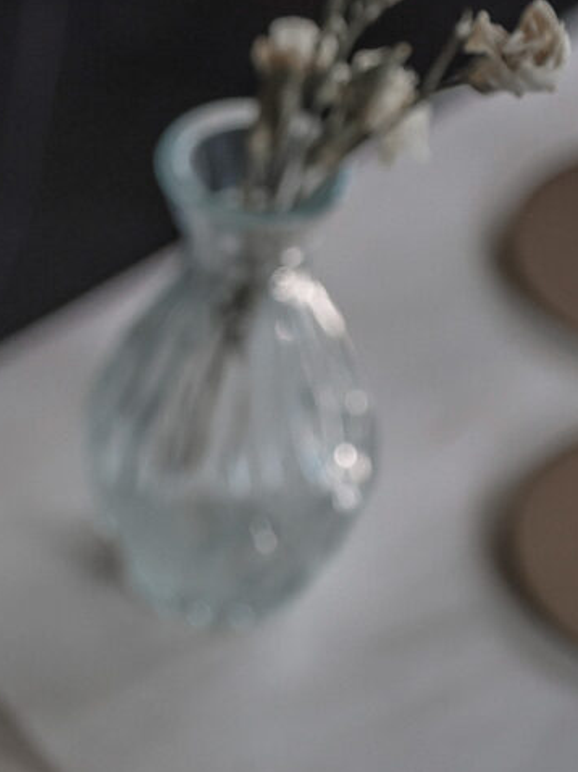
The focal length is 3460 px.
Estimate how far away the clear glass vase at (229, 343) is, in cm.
77.1
